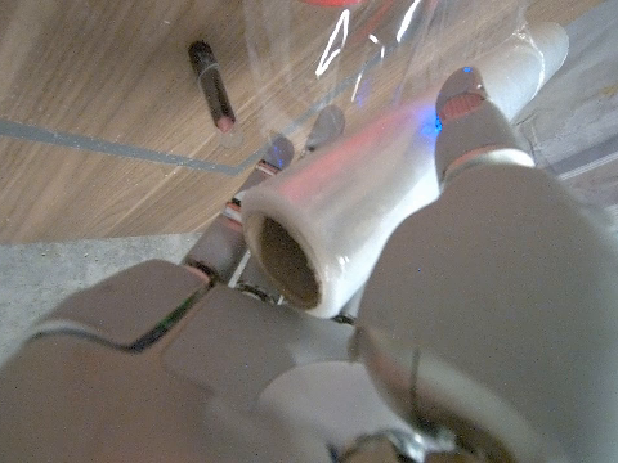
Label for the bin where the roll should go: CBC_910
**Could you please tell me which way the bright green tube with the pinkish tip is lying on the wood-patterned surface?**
The tube with the pinkish tip is dark, not bright green, and its tip points toward the bottom of the photo.

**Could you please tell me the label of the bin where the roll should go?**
The roll should go in the bin labelled CBC_910.

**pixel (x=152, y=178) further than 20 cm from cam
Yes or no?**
yes

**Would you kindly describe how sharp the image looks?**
Somewhat blurry and grainy

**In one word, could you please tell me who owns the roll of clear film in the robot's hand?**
Unknown

